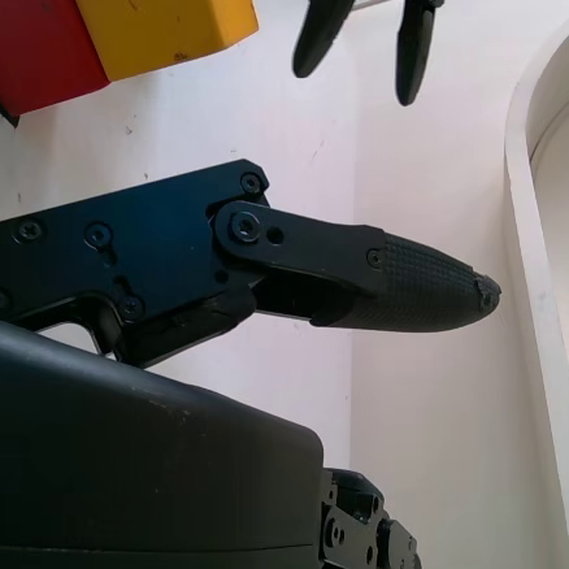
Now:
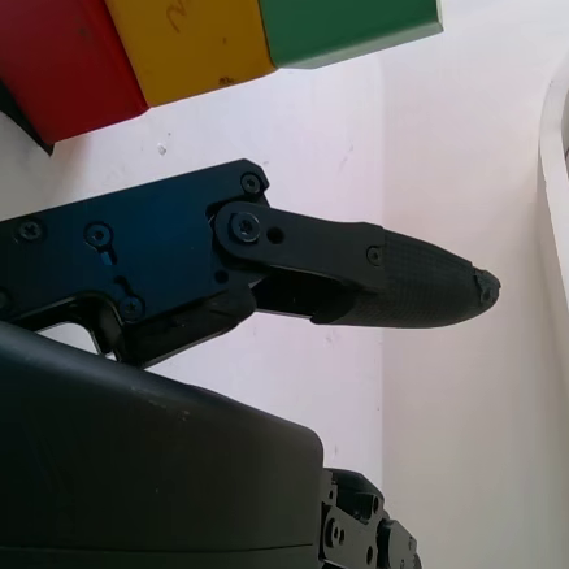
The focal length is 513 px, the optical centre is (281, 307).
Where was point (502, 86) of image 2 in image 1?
[472, 88]
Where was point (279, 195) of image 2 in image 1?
hidden
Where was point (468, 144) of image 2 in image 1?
[438, 144]
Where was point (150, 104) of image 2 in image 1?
[110, 79]
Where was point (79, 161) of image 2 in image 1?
[45, 135]
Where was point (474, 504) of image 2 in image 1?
[439, 491]
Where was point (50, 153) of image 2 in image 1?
[14, 125]
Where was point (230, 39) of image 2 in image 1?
[184, 18]
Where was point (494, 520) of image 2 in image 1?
[457, 506]
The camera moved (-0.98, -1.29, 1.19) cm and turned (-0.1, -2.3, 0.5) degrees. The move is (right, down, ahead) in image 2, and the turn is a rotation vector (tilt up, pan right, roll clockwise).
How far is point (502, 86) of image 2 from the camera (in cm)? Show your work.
Same point in image 1: (472, 88)
Lens distortion: small
Corrected for the turn = (472, 88) rotated by (0.1, 2.3, -0.5) degrees = (494, 82)
Shift in x = 494 - 502 = -8 px, too small to triangulate
Estimated depth ≈ 92.1 cm
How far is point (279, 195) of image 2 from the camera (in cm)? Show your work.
Same point in image 1: hidden, so can't triangulate
Estimated depth ≈ 38.3 cm
